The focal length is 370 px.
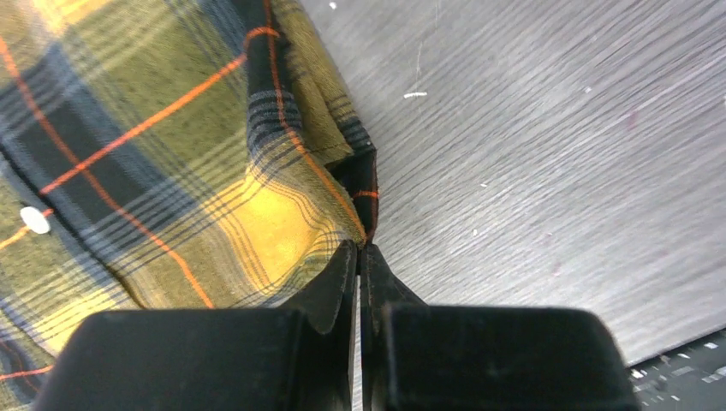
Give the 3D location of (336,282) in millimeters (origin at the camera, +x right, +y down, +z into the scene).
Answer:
(-7, 20, 99)

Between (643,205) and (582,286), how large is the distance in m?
0.046

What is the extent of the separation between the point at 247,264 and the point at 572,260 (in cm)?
16.0

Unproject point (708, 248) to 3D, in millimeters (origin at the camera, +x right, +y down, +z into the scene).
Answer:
(155, 18, 164)

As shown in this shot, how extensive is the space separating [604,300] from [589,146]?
0.078m

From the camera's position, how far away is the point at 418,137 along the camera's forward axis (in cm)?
16.8

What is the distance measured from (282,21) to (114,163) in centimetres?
10.9

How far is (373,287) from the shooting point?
0.316ft

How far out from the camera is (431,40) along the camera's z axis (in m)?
0.154

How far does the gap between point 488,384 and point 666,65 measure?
0.173m

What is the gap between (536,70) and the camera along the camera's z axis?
152 millimetres

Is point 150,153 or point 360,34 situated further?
point 150,153

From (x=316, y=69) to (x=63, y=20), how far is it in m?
0.115

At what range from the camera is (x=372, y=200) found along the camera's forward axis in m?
0.164

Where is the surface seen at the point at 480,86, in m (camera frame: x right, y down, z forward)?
(0.050, -0.052, 0.157)

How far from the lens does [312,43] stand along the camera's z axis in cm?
15.9

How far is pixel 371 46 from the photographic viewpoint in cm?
15.8

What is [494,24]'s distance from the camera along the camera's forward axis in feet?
0.487

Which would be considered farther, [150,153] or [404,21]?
[150,153]

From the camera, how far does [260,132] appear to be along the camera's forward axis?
0.157 m
